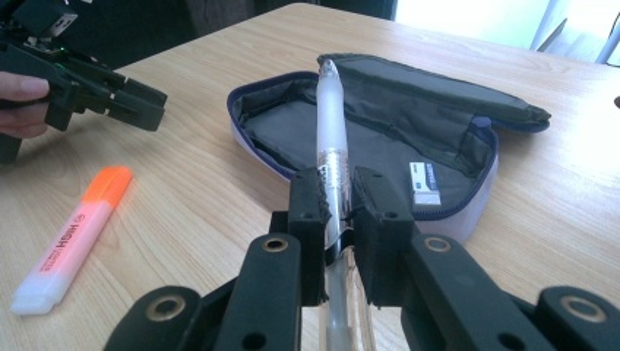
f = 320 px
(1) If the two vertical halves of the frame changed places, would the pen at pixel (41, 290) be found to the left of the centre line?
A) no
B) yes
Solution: A
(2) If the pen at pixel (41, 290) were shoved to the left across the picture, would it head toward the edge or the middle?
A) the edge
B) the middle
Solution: A
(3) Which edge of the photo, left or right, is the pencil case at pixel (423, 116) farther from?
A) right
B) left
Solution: B
